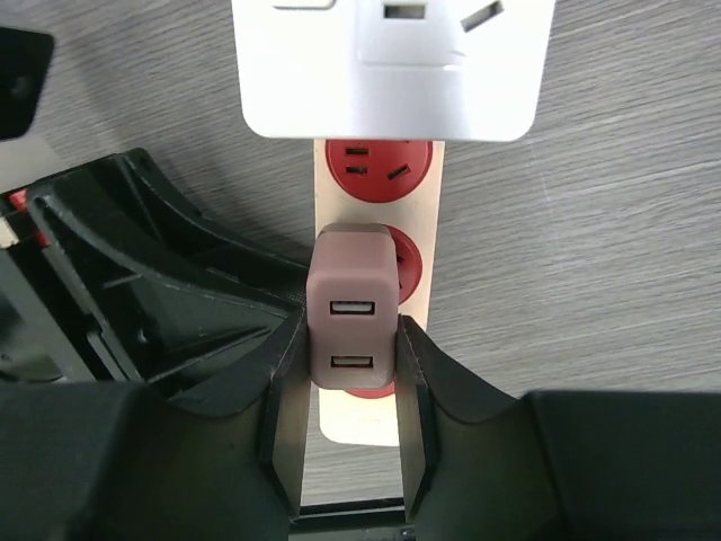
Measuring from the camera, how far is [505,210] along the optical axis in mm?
206

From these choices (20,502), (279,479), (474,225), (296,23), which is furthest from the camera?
(474,225)

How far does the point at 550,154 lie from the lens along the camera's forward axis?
7.76 inches

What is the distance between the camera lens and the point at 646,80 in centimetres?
18.4

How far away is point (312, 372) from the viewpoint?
0.395 ft

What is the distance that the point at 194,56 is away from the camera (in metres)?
0.210

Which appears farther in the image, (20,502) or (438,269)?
(438,269)

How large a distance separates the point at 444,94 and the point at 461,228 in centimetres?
11.3

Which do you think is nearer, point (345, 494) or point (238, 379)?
point (238, 379)

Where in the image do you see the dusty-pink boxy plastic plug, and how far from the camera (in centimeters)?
(353, 299), 12.0 centimeters

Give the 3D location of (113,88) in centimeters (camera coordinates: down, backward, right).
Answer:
(-9.1, -22.0, -12.5)

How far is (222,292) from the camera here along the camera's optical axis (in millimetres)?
161

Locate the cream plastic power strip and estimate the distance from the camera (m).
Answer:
(358, 424), 0.204 m

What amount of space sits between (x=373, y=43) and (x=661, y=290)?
182 mm

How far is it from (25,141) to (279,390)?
24.2 cm

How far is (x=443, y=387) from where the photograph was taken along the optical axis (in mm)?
83

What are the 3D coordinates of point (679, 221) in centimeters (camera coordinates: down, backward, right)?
(-2.2, -19.5, 14.2)

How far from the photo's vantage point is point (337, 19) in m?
0.099

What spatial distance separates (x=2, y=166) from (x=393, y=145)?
9.00 inches
